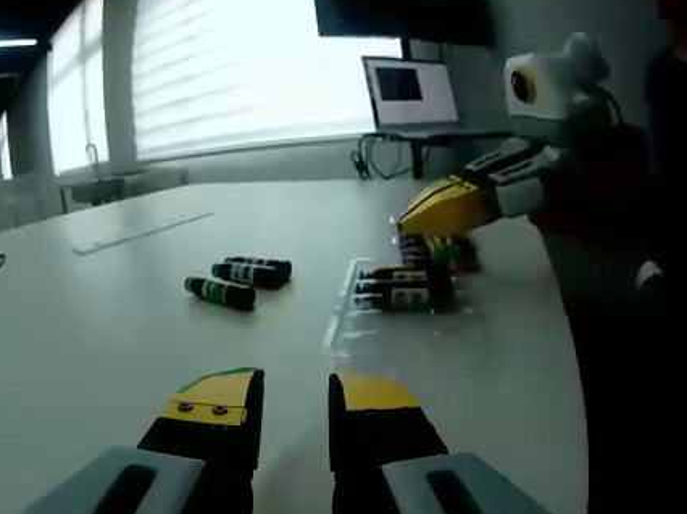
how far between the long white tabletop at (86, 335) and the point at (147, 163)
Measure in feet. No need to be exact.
9 feet
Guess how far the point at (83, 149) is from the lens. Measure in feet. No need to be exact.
9 feet
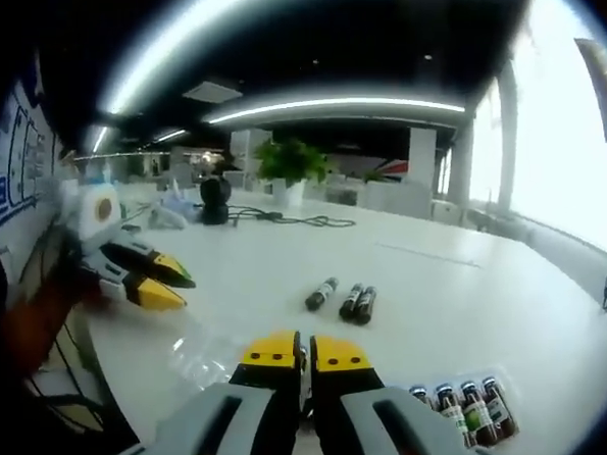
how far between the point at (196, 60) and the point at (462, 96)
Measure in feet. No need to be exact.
15 feet
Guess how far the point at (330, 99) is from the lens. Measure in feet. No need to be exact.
12 feet
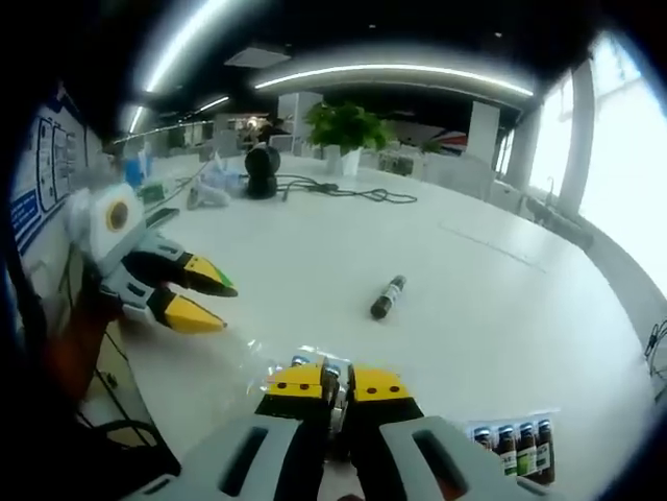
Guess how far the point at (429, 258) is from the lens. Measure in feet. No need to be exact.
1 foot
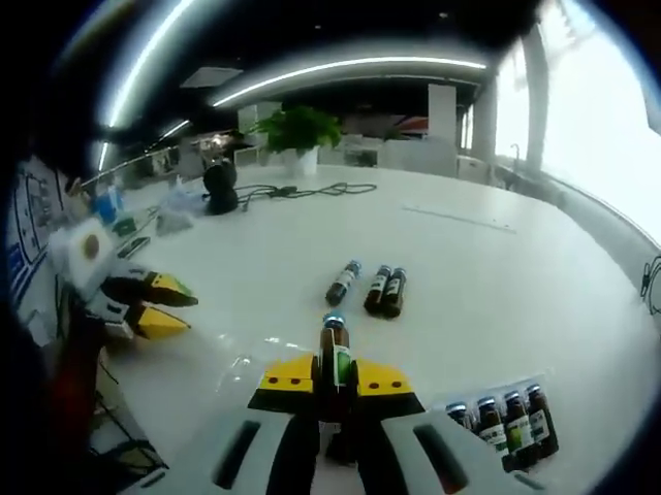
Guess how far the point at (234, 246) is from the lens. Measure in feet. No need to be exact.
1 foot
